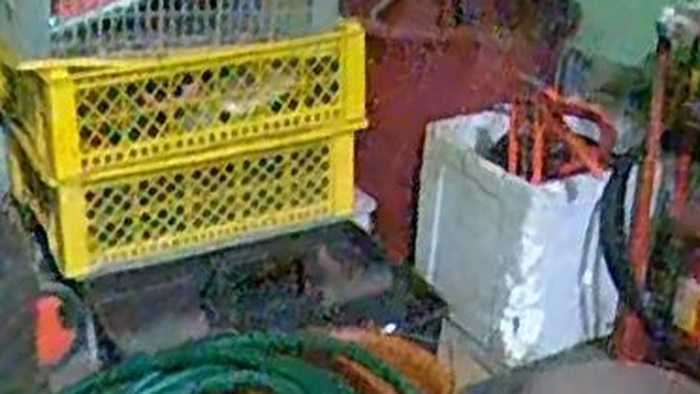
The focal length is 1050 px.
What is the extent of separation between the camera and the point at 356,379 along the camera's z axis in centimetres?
102.1

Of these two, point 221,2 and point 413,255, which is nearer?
point 221,2

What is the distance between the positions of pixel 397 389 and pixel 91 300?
1.461 feet

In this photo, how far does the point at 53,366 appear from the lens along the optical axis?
1.280 meters

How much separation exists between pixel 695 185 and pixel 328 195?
18.68 inches

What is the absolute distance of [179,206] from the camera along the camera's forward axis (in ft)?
4.244

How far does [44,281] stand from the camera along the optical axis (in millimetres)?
1260

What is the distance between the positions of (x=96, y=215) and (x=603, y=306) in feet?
2.029

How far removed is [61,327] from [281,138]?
0.350 metres

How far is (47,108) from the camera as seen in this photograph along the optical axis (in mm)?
1181

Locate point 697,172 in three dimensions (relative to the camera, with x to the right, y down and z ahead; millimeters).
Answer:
(360, -25, 1086)

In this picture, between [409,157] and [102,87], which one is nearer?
[102,87]

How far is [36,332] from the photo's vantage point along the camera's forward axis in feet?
4.122

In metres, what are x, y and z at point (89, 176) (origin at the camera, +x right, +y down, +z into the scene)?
(-0.299, -0.024, 1.211)

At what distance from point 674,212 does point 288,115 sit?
472 millimetres

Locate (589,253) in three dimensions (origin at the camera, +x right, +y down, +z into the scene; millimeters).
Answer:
(284, 67, 1245)

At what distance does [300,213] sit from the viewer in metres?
1.378

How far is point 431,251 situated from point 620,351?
0.265m

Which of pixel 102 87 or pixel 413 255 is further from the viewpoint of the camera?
pixel 413 255

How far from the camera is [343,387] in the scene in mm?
1015

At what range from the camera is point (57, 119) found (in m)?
1.181
